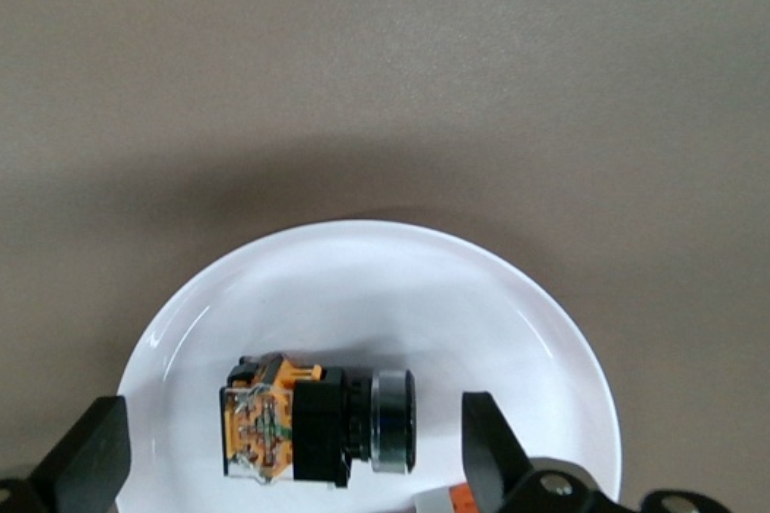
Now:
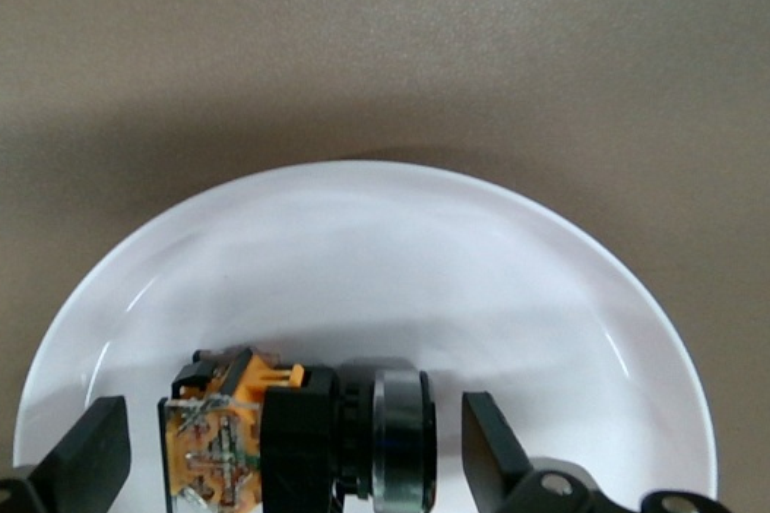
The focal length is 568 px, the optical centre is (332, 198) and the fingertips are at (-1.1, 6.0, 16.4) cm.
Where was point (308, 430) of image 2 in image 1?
[325, 409]
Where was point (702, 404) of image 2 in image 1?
[609, 401]
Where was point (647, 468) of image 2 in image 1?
[574, 441]
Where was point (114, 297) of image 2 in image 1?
[184, 316]
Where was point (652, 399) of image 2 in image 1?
[577, 392]
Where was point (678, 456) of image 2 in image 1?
[595, 433]
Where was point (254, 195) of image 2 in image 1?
[285, 244]
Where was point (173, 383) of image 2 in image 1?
[228, 378]
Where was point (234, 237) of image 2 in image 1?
[270, 273]
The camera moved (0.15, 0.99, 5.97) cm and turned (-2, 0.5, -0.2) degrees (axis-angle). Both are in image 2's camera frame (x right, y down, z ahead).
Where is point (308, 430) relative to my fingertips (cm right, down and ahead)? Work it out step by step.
Match in image 1: (325, 409)
Lens distortion: small
Without the rotation = (325, 409) rotated by (2, -0.5, 0.2) degrees = (319, 387)
Shift in y = 387 − 430 = -43 px
Pixels from centre = 387 − 198 = 189 px
Depth = (focal length × move down − pixels from centre × move ahead) / shift = (568 × 0.99 − 189 × 5.97) / (-43) = (562.32 − 1128.33) / (-43) = -566.01 / (-43) = 13.2 cm
Right of the camera = (x − centre x) × depth / focal length = (308 − 332) × 13.2 / 568 = -0.6 cm
Down from the camera = (y − centre y) × depth / focal length = (430 − 198) × 13.2 / 568 = 5.4 cm
From the fingertips = (right, down, depth) − fingertips = (-0.6, 5.4, 13.2) − (-1.1, 6.0, 16.4) = (0.5, -0.6, -3.2) cm
Between the fingers? maybe
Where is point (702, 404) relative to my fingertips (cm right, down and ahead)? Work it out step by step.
Match in image 1: (609, 401)
Lens distortion: small
Without the rotation = (609, 401) rotated by (2, -0.5, 0.2) degrees = (599, 379)
Shift in x = 599 − 702 = -103 px
Pixels from centre = 599 − 332 = 267 px
Depth = (focal length × move right − pixels from centre × move ahead) / shift = (568 × 0.15 − 267 × 5.97) / (-103) = (85.2 − 1593.99) / (-103) = -1508.79 / (-103) = 14.6 cm
Right of the camera ≈ 9.7 cm
Down from the camera ≈ 5.4 cm
From the fingertips = (right, down, depth) − fingertips = (9.7, 5.4, 14.6) − (-1.1, 6.0, 16.4) = (10.8, -0.6, -1.8) cm
Between the fingers? no
